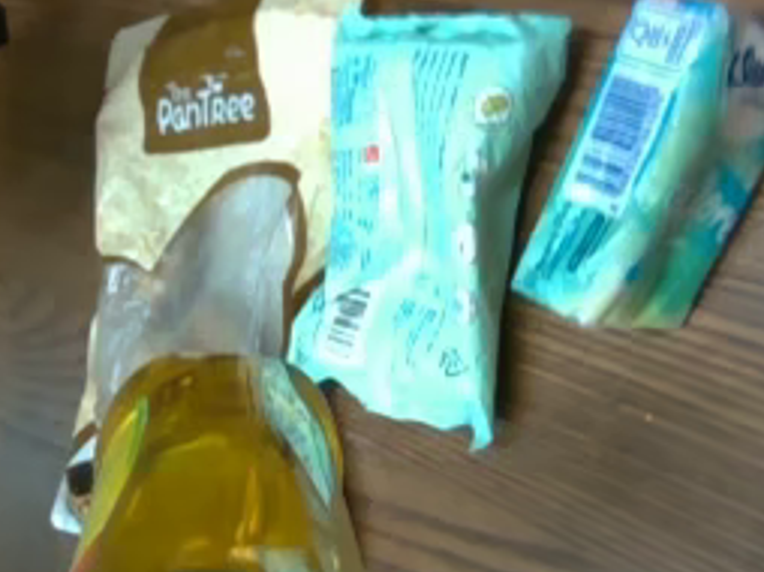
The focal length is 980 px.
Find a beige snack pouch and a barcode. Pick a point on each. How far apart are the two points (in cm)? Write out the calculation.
Beige snack pouch: pixel (209, 170), depth ≈ 38.5 cm
Barcode: pixel (630, 103), depth ≈ 21.9 cm
Difference in the image plane ≈ 10.4 cm
Depth difference = 38.5 − 21.9 = 16.6 cm
Straight-line distance = √(difference in the image plane² + depth difference²) = √(10.4² + 16.6²) = 19.6 cm
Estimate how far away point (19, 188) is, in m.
0.515
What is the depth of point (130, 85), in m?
0.412
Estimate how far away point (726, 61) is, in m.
0.209
